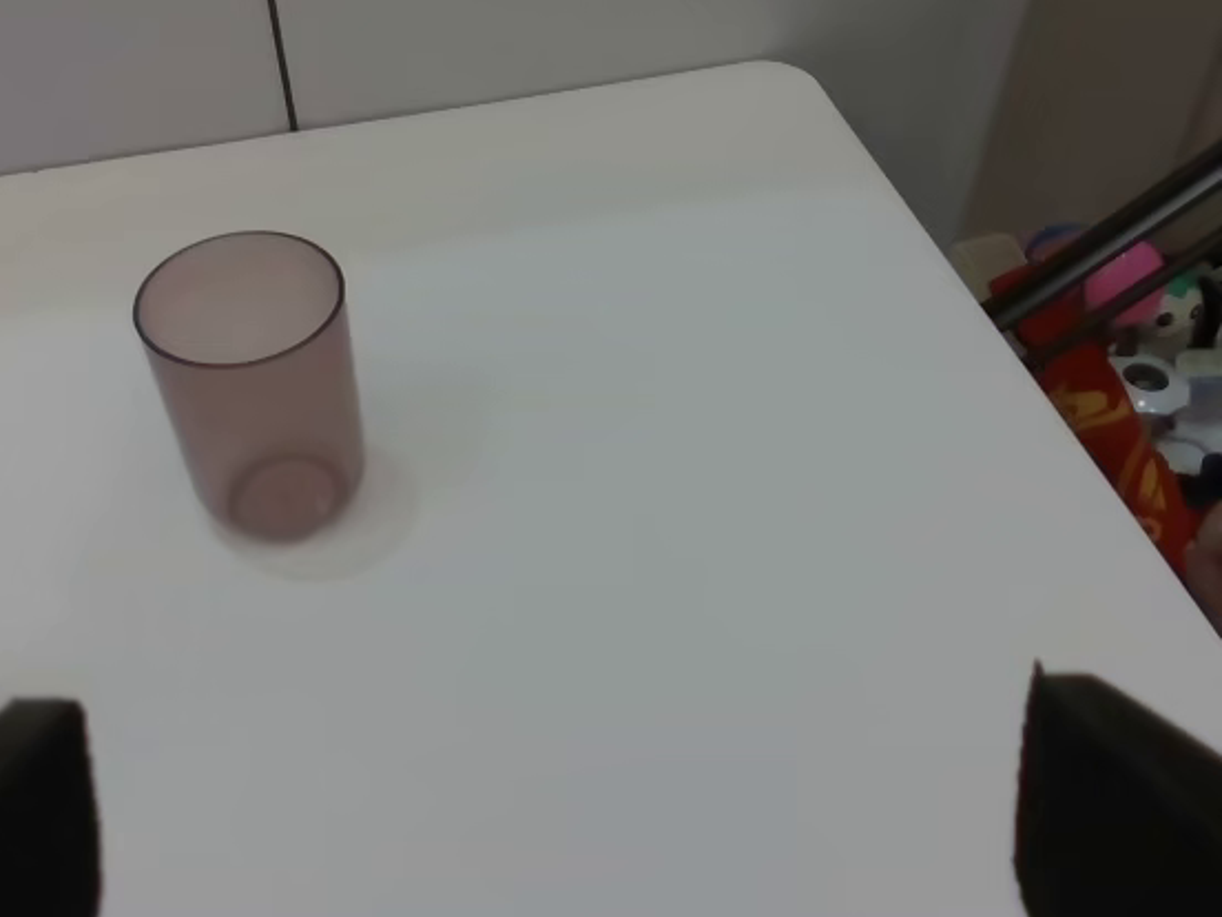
Operator: Need to know how long the pinkish-mauve cup is before moving on. In mm, please.
Robot: 110
Operator: open gripper how much for the pinkish-mauve cup? In mm, please.
Robot: 63
Operator: Where along the depth axis is the pinkish-mauve cup, counting from the camera? In mm, please.
Robot: 428
